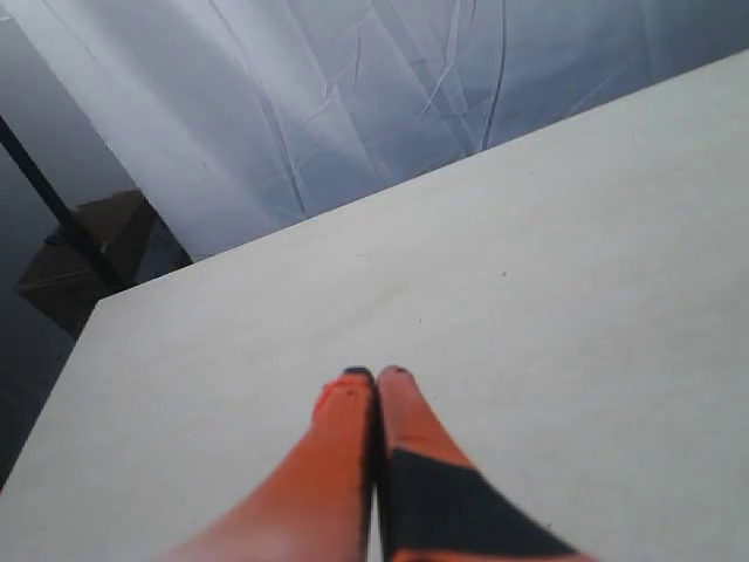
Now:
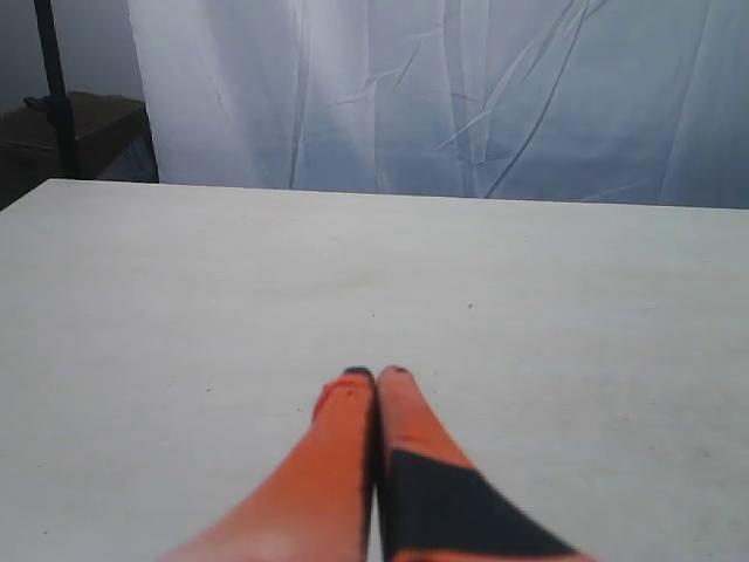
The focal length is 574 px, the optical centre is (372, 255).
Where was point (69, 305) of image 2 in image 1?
[159, 417]
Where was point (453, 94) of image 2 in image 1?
[412, 63]
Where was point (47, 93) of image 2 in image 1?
[57, 224]
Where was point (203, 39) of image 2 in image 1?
[167, 119]
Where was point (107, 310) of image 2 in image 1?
[191, 410]
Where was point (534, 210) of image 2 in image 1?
[530, 145]
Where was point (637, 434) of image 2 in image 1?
[694, 347]
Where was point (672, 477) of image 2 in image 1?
[738, 378]
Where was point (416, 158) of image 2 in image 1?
[403, 136]
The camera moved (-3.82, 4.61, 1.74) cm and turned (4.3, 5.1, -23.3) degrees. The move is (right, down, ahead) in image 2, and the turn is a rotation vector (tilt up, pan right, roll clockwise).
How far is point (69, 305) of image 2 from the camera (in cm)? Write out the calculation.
In image 1: (159, 417)
Lens distortion: small
With the camera's turn undone = (159, 417) rotated by (-4.3, -5.1, 23.3) degrees = (36, 356)
Shift in y = 356 − 305 = 51 px
Pixels from centre = 356 − 255 = 101 px
Depth = (focal length × move down − pixels from centre × move ahead) / shift = (574 × 4.61 − 101 × 1.74) / 51 = (2646.14 − 175.74) / 51 = 2470.4 / 51 = 48.4 cm
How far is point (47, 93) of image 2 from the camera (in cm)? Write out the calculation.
In image 1: (57, 224)
Lens distortion: small
With the camera's turn undone = (57, 224) rotated by (-4.3, -5.1, 23.3) degrees = (24, 128)
Shift in y = 128 − 93 = 35 px
Pixels from centre = 128 − 255 = -127 px
Depth = (focal length × move down − pixels from centre × move ahead) / shift = (574 × 4.61 − (-127) × 1.74) / 35 = (2646.14 − (-220.98)) / 35 = 2867.12 / 35 = 81.9 cm
